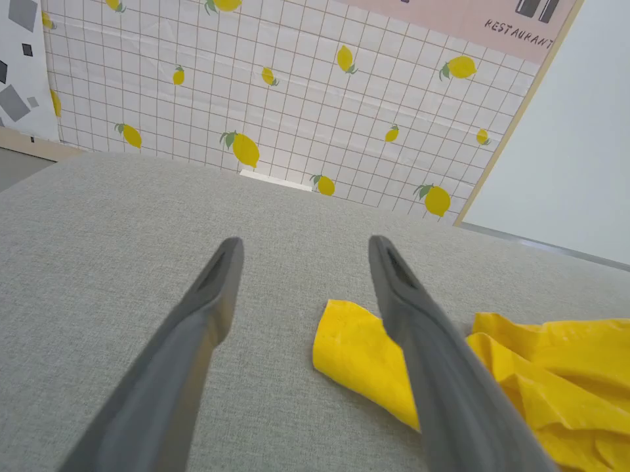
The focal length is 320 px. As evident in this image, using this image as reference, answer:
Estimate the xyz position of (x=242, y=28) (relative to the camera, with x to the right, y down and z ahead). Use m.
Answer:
(-0.174, -0.501, 0.736)

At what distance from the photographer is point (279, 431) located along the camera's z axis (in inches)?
7.00

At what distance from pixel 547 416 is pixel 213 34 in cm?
89.8

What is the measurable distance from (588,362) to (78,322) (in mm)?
349

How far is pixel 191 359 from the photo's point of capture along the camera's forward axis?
2.71 inches

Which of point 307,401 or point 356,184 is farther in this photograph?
point 356,184

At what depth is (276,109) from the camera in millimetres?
840

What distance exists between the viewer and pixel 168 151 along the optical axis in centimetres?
90.4

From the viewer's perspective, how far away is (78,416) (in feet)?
0.512

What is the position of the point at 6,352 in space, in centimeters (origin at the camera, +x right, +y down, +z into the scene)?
(-18.0, 6.9, 17.1)

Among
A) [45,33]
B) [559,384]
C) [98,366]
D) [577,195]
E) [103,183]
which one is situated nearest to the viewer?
[98,366]

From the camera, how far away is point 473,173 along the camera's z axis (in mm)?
919

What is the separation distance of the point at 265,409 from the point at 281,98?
79.0cm

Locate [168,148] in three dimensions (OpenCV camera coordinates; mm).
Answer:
(-433, -259, 905)

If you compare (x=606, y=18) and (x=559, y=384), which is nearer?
(x=559, y=384)

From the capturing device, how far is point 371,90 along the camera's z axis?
0.810 m

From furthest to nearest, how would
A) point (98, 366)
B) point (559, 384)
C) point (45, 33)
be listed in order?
point (45, 33) → point (559, 384) → point (98, 366)

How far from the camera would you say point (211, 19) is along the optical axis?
28.52 inches

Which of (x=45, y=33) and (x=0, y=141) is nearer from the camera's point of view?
(x=45, y=33)

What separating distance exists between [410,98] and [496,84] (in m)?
0.207

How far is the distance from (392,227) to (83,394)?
0.344 meters

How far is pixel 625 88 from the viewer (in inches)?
35.94

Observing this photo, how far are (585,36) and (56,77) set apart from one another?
1.435 metres
